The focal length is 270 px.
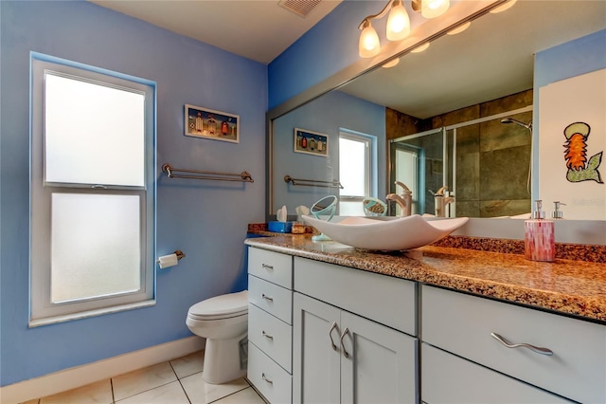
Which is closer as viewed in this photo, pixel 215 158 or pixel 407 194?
pixel 407 194

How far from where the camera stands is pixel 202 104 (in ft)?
7.06

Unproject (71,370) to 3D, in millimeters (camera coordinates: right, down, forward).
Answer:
(-1391, 1010, 1649)

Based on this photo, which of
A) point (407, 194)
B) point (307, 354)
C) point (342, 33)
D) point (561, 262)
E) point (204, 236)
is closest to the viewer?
point (561, 262)

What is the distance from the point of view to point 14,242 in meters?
1.53

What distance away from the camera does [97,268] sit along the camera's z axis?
1814 millimetres

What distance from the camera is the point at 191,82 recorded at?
83.0 inches

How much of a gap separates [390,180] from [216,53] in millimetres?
1756

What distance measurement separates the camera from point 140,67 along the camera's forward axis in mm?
1911

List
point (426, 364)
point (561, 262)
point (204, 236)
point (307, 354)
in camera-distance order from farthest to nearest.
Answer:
1. point (204, 236)
2. point (307, 354)
3. point (561, 262)
4. point (426, 364)

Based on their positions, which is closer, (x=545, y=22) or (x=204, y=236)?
(x=545, y=22)

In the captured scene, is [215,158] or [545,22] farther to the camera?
[215,158]

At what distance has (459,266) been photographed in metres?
0.82

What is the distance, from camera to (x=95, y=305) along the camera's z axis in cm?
179

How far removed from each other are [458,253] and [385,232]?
0.39 meters

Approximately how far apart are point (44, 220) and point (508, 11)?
101 inches

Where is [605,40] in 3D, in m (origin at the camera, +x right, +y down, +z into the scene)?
(0.95, -0.51, 0.86)

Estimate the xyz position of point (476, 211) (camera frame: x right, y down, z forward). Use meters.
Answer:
(0.74, 0.04, 1.17)

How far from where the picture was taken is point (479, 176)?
3.72ft

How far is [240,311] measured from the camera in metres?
1.70

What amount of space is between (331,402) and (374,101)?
4.89ft

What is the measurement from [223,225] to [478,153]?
179 centimetres

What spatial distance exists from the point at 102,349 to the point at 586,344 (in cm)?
230
